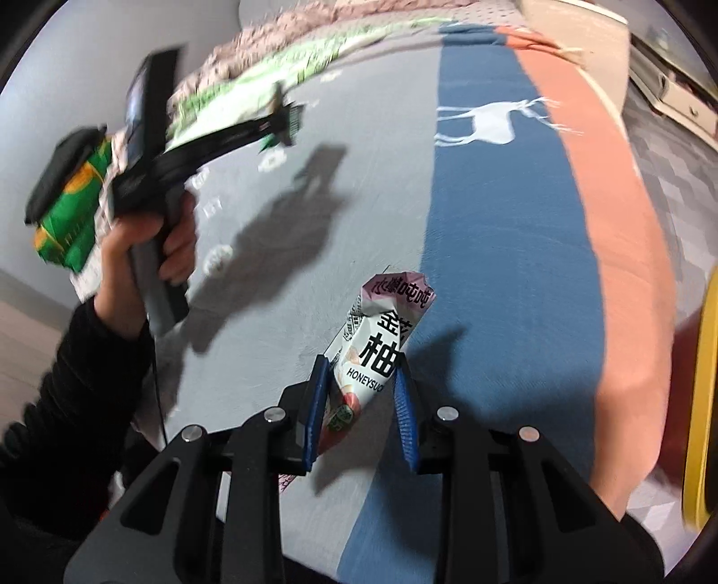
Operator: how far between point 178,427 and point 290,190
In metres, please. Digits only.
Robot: 0.300
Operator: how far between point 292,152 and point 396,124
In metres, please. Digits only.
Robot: 0.151
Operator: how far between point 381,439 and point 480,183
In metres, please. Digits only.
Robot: 0.216
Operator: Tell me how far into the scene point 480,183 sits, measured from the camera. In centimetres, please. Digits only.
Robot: 21.1
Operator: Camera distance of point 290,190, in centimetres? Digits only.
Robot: 30.8
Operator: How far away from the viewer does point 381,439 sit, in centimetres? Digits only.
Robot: 15.9
